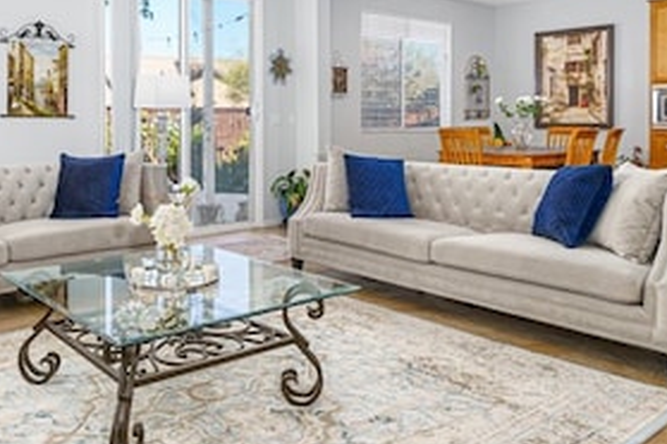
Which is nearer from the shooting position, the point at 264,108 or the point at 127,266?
the point at 127,266

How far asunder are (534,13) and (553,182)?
6.08 metres

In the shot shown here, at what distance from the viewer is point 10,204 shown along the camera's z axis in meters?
4.19

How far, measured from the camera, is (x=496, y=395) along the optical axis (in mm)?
3017

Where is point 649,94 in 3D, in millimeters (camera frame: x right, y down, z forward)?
(3432, -1507, 8190)

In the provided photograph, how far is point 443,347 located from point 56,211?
255 cm

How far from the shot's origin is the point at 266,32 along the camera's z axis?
6.61 m

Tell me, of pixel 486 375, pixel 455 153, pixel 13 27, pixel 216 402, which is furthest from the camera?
pixel 455 153

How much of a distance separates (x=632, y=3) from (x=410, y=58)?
2551 millimetres

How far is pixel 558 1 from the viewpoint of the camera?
8.98 metres

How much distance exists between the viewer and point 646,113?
8358 millimetres

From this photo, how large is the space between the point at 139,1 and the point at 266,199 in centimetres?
240

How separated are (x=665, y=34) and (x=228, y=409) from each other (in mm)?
6857

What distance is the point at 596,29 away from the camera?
8.60 meters

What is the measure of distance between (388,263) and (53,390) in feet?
7.16

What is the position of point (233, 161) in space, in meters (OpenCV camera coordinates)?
(-1.03, -0.62, 6.62)

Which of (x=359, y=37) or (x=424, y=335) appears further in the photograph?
(x=359, y=37)

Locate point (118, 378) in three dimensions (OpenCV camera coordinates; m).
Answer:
(-0.74, 0.52, 2.26)

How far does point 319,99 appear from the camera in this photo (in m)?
6.87

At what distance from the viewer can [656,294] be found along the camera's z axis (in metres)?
3.27

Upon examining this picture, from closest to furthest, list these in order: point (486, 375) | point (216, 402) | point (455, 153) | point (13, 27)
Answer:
point (216, 402), point (486, 375), point (13, 27), point (455, 153)

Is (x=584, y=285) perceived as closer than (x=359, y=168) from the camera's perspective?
Yes

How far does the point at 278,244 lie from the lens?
19.5 ft
